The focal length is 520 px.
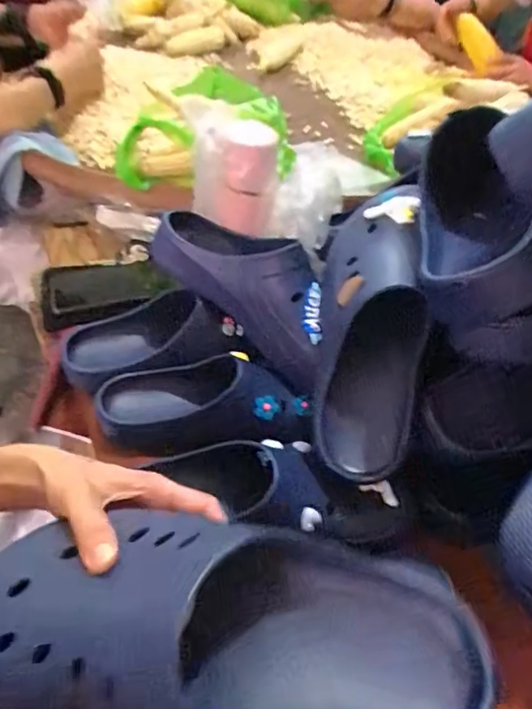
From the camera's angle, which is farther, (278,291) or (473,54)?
(473,54)

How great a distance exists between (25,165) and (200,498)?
0.752m

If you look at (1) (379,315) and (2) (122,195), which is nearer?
(1) (379,315)

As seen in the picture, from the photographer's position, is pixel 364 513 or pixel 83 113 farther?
pixel 83 113

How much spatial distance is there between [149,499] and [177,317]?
307 millimetres

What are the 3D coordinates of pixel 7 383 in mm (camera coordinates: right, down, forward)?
(-814, 91, 1623)

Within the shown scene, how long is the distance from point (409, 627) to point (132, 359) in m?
0.421

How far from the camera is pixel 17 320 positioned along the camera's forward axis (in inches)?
58.40

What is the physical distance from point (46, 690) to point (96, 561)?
65mm

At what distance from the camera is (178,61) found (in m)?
1.503

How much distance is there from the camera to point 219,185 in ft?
2.000

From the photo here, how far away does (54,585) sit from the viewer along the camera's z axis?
29.7 cm

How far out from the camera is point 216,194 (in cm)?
63.0

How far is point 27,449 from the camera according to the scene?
1.237 feet

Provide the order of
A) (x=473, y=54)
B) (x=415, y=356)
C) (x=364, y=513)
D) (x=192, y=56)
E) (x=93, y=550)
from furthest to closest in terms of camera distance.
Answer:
1. (x=192, y=56)
2. (x=473, y=54)
3. (x=364, y=513)
4. (x=415, y=356)
5. (x=93, y=550)

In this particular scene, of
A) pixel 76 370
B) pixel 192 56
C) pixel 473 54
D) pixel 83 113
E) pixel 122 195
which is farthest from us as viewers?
pixel 192 56

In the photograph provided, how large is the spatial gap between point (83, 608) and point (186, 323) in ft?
1.238

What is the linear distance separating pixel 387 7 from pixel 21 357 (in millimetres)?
1450

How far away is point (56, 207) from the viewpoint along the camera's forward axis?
879 millimetres

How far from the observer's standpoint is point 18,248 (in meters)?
1.094

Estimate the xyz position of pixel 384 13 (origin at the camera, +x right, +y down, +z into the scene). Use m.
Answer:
(0.344, -0.989, 1.494)

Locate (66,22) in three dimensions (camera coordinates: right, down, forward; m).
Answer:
(-0.420, -0.700, 1.087)

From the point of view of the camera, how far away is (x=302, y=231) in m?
0.595
